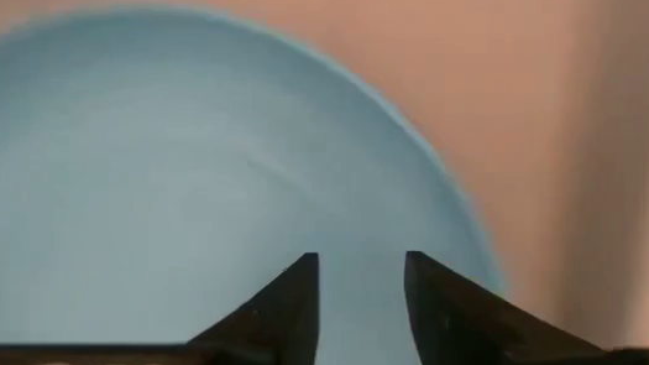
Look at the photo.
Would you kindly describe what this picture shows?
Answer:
It shows a close, slightly blurry view of a round, pale blue dish on a light brownish-pink surface, with two dark gripper fingers at the bottom edge.
What's the distance from my viewpoint to the spot at [106, 293] in m? A rough figure will do. Just the number.
Answer:
0.17
Is the spot at [231, 308] more distant from the camera than 0.4 m? Reply YES or NO.
Answer:
NO
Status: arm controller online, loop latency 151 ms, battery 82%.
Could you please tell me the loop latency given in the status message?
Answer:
The loop latency is 151 ms.
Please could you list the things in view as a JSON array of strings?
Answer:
["pale blue round dish", "brownish-pink surface", "dark gripper fingers"]
0.07 m — is the plate seen at [153, 186] closer than that to the camera? Reply YES or NO.
Answer:
NO
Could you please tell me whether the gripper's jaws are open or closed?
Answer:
The gripper's jaws are open, with a gap between them.
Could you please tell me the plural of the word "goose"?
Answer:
Geese
